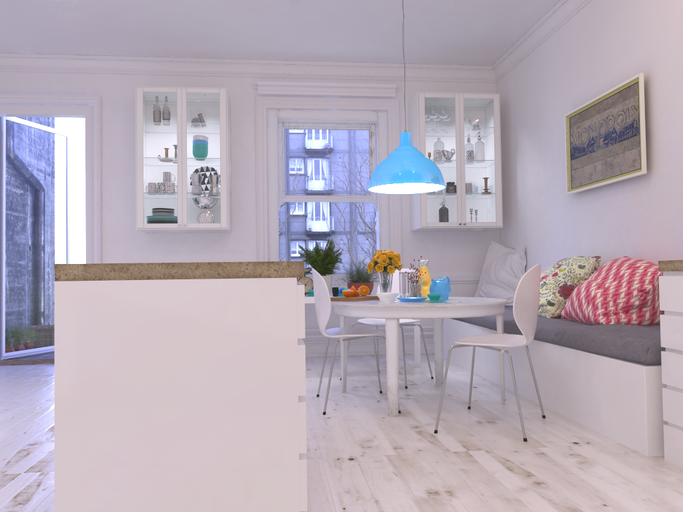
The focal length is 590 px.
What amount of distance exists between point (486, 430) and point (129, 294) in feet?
6.88

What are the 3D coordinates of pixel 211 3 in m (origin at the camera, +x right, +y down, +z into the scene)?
(-1.01, -1.97, 4.61)

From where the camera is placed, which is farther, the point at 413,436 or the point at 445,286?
the point at 445,286

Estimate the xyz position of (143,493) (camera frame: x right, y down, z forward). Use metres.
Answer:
(-0.52, 0.62, 1.55)

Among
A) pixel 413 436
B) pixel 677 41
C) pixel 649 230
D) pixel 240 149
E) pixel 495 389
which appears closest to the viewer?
pixel 413 436

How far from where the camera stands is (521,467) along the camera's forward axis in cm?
244

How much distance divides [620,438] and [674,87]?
2.07 metres

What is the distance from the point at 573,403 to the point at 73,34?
4.92m

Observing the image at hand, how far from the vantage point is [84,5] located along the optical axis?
15.1ft

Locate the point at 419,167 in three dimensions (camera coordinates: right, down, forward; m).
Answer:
(0.53, -0.60, 4.01)

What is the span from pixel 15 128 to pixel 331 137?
320 centimetres

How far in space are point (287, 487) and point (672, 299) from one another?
1.79 m

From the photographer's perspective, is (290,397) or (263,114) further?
(263,114)

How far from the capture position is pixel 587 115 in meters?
4.29

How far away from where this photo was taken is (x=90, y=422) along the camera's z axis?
1545 mm

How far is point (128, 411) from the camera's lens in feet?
5.11

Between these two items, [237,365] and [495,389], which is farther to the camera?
[495,389]

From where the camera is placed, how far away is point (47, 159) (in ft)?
20.9

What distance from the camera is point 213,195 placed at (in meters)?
5.42

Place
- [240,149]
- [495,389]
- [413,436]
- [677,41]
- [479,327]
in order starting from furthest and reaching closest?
[240,149], [479,327], [495,389], [677,41], [413,436]

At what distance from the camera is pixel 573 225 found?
463 centimetres

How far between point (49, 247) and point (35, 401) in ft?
9.56

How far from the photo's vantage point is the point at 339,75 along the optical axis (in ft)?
19.6
